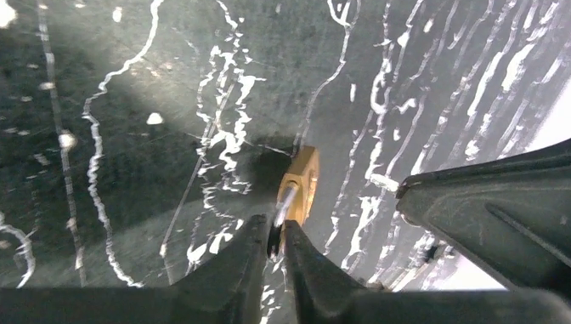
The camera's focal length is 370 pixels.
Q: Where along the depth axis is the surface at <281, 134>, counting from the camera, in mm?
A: 166
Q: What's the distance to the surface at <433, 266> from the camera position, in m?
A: 0.537
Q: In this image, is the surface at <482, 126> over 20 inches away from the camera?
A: nope
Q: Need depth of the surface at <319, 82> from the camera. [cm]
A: 16.5
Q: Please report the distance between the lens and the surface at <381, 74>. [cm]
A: 19.4
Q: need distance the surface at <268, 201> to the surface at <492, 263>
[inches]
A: 4.1
